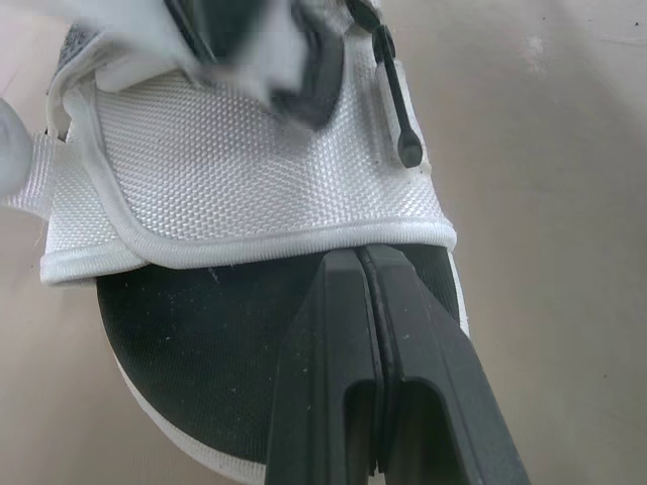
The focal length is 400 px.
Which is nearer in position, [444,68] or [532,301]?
[532,301]

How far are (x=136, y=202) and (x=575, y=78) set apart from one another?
172 millimetres

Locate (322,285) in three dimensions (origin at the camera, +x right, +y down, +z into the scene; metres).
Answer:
(-0.001, 0.008, 0.072)

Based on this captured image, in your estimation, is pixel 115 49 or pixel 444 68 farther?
pixel 444 68

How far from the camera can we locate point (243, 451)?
0.292ft

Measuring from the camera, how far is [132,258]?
0.105 m

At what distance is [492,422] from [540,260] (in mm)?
76

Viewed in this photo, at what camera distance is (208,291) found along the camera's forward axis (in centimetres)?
10.3

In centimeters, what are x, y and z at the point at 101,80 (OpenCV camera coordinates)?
(-6.8, -5.0, 11.8)

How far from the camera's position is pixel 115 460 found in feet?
0.338

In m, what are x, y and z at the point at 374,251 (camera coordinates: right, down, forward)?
(0.011, 0.002, 0.087)

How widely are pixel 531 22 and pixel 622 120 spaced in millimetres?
79

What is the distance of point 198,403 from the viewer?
0.095 metres

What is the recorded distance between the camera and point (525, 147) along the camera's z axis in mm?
143

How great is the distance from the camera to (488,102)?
6.31 inches

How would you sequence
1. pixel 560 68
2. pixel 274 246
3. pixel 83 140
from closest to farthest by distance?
1. pixel 274 246
2. pixel 83 140
3. pixel 560 68

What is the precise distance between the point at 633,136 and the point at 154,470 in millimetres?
182

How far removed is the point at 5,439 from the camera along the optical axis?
11.4 cm

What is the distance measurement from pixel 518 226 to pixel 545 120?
0.054m

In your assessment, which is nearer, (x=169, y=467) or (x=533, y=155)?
(x=169, y=467)

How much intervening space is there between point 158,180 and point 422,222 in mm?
73

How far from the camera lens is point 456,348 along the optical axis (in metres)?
0.062

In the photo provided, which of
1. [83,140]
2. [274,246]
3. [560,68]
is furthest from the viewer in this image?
[560,68]
